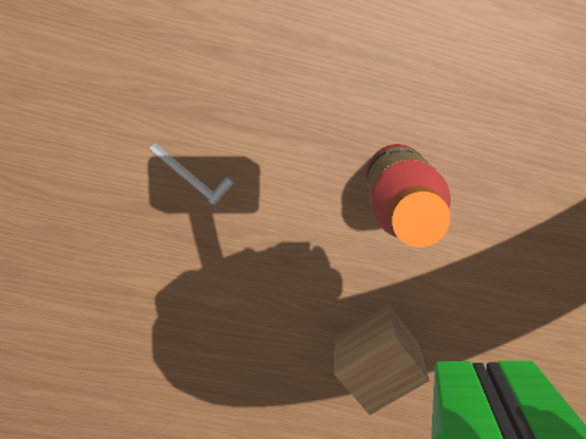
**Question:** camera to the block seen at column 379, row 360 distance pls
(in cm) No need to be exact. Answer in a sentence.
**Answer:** Relative to the camera, the block seen at column 379, row 360 sits at a depth of 33 cm.

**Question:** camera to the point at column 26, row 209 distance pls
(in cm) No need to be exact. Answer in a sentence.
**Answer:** Relative to the camera, the point at column 26, row 209 sits at a depth of 38 cm.

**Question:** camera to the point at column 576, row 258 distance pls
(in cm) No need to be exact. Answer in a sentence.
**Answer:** Relative to the camera, the point at column 576, row 258 sits at a depth of 35 cm.

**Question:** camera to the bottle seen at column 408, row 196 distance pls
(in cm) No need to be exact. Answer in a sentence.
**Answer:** Relative to the camera, the bottle seen at column 408, row 196 sits at a depth of 23 cm.

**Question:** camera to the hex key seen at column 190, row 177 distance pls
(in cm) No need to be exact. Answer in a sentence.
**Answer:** Relative to the camera, the hex key seen at column 190, row 177 sits at a depth of 35 cm.

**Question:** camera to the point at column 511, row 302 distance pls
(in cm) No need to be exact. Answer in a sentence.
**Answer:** Relative to the camera, the point at column 511, row 302 sits at a depth of 36 cm.

